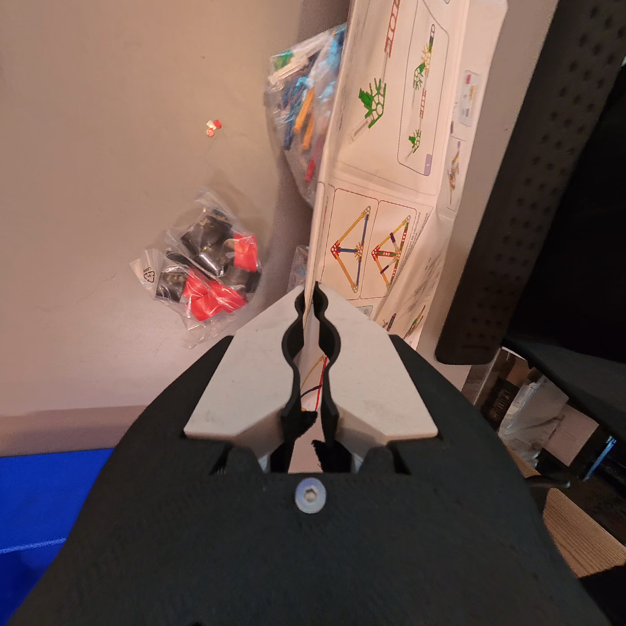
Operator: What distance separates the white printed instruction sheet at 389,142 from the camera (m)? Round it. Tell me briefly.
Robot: About 0.15 metres.
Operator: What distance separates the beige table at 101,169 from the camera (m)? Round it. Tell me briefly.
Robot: About 0.21 metres.
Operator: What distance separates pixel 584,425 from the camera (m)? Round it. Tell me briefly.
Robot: About 2.02 metres.
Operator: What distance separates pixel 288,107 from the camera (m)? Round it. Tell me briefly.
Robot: About 0.21 metres.
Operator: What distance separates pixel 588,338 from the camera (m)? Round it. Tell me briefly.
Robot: About 0.34 metres.
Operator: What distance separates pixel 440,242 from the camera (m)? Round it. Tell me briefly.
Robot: About 0.31 metres.
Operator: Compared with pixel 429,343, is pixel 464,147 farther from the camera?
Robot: no
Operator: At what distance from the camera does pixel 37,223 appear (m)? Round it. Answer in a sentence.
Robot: Pixel 37,223 sits about 0.21 metres away.
